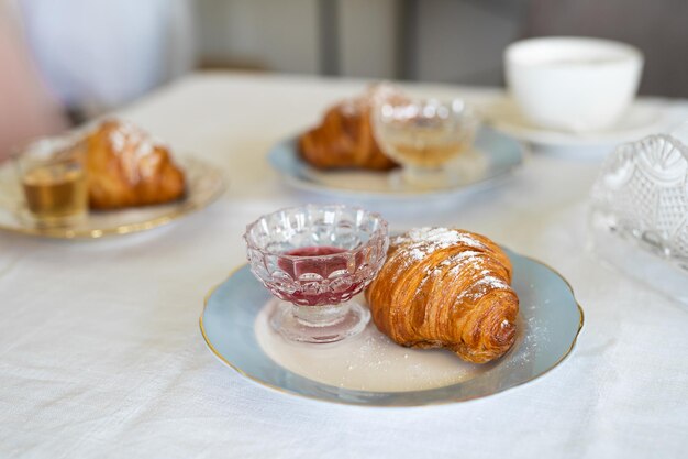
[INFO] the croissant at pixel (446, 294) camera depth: 0.65 metres
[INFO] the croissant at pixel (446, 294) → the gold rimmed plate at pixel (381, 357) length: 0.05 metres
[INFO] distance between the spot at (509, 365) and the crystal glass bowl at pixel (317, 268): 0.11 metres
